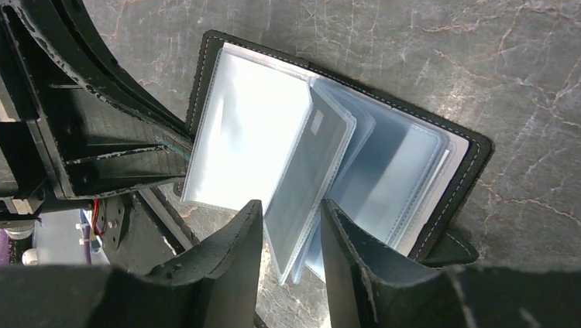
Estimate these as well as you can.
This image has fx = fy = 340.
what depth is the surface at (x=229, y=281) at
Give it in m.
Close to 0.070 metres.

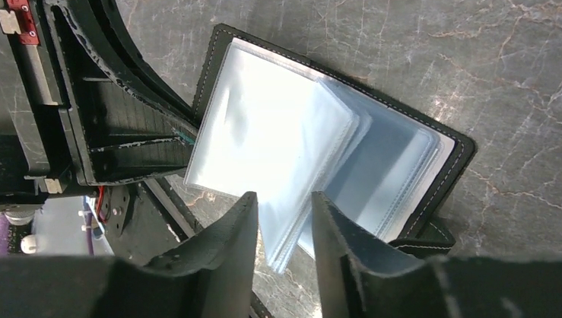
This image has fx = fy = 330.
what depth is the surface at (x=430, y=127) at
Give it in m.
Close to 0.156 metres.

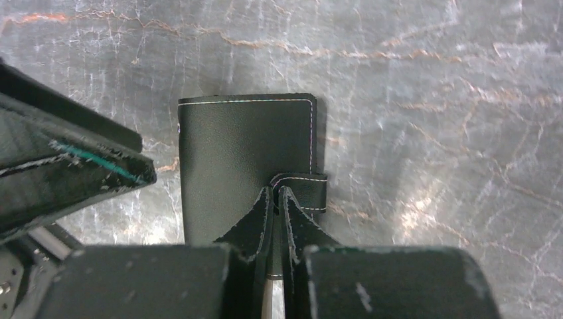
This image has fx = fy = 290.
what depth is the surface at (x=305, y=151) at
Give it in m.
Close to 0.152 metres.

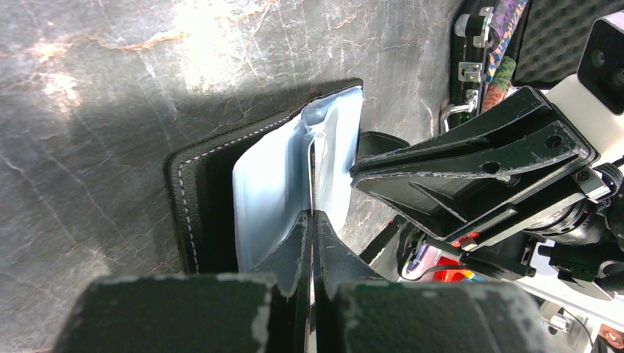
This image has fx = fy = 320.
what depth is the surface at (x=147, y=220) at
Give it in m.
Close to 0.114 metres.

